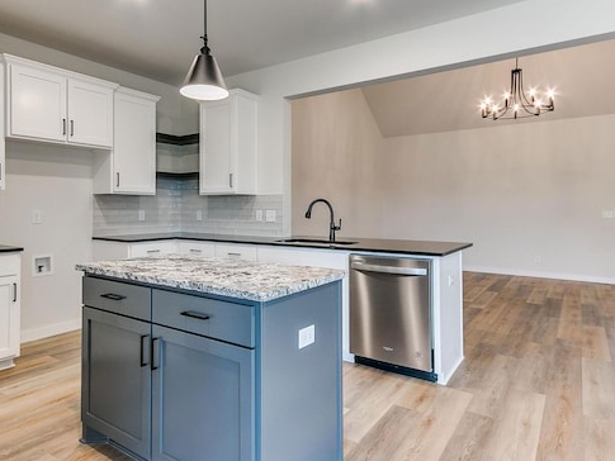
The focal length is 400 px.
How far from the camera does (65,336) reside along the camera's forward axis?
3915 mm

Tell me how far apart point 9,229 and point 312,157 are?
3853 mm

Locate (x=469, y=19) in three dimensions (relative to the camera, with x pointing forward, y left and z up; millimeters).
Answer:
(2961, -1230, 1602)

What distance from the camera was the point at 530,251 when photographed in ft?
23.1

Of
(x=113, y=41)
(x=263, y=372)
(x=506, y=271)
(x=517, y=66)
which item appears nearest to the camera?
(x=263, y=372)

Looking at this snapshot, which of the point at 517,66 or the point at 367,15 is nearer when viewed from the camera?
the point at 367,15

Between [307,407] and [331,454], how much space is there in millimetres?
353

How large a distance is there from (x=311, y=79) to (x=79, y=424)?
128 inches

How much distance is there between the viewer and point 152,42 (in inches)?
138

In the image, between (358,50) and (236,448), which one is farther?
(358,50)

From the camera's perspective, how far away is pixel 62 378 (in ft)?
9.81

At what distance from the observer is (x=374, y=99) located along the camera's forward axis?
755 centimetres

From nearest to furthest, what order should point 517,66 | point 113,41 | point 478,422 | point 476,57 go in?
1. point 478,422
2. point 476,57
3. point 113,41
4. point 517,66

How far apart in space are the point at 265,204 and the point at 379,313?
71.0 inches

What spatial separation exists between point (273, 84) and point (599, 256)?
19.1 feet

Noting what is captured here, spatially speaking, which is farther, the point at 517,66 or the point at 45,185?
the point at 517,66

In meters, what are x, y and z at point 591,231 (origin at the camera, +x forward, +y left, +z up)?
(6.48, -4.56, 0.00)

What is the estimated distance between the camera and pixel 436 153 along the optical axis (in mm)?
7913

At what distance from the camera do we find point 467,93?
672cm

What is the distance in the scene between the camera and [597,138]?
6360 millimetres

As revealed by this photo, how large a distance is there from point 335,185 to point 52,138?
4.24 meters

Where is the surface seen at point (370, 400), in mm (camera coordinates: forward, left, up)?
(2651, -405, -1080)

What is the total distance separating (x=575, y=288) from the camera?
19.9ft
